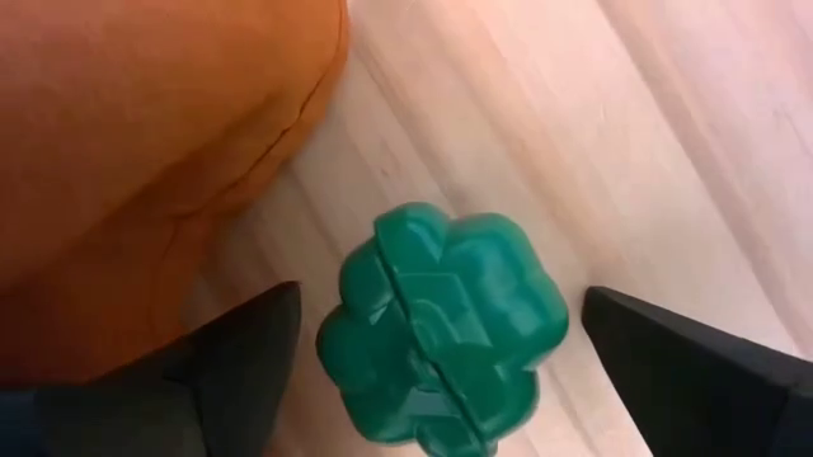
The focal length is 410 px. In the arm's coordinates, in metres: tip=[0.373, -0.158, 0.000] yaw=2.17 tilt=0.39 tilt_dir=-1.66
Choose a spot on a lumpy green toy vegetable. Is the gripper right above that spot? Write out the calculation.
Lumpy green toy vegetable: pixel (437, 331)
Spot straight below the gripper: (446, 303)
Gap right in the picture ≈ 0.007 m, ignoring height (the point only appears left of the landing spot because of the viewpoint)
Gap up in the picture ≈ 0.006 m, ignoring height (the point only appears below the landing spot because of the viewpoint)
Picture right, in the arm's axes = (cos(yaw), sin(yaw)) = (cos(2.17), sin(2.17)) = (-0.564, 0.826)
Picture up, in the arm's axes = (-sin(yaw), cos(yaw)) = (-0.826, -0.564)
Move = gap right * picture right + gap up * picture up = 0.007 * (-0.564, 0.826) + 0.006 * (-0.826, -0.564) = (-0.009, 0.002) m
Target = tip + move = (0.373, -0.158) + (-0.009, 0.002) = (0.364, -0.156) m
Length of the move = sqrt((-0.009)^2 + 0.002^2) = 0.009 m
Lined up (within 0.02 m)? 0.009 < 0.02, so yes
